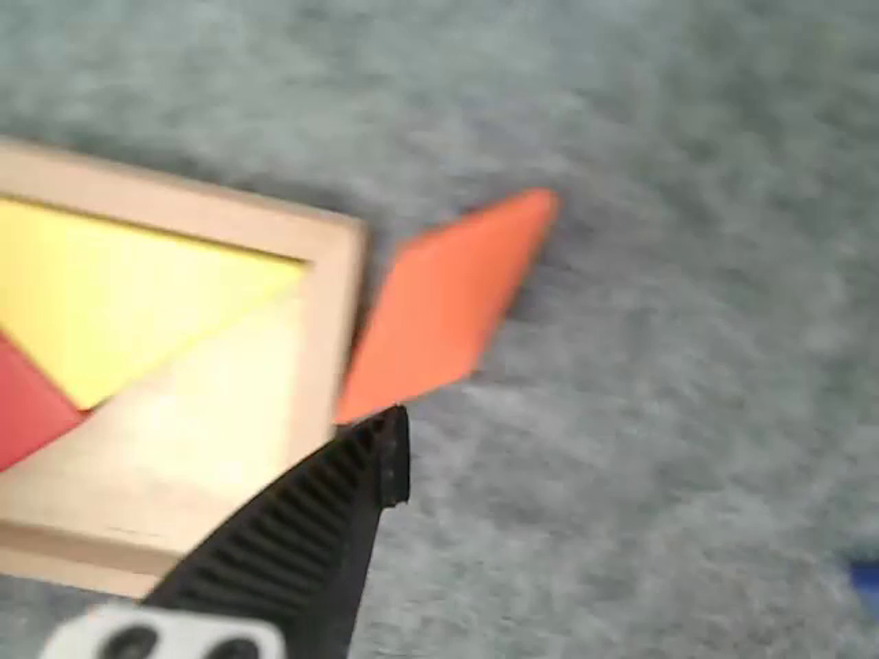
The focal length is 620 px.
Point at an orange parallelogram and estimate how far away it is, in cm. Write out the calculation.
Pixel: (448, 304)
Edges: (386, 274), (491, 333)
Size in pixels = sqrt((491 - 386)**2 + (333 - 274)**2) = 120 px
Actual size ~ 2.7 cm
Depth = focal length * actual size / size in pixels = 620 * 2.7 / 120 = 13.9 cm
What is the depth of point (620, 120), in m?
0.134
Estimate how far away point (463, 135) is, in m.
0.135
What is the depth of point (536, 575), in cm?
18.4
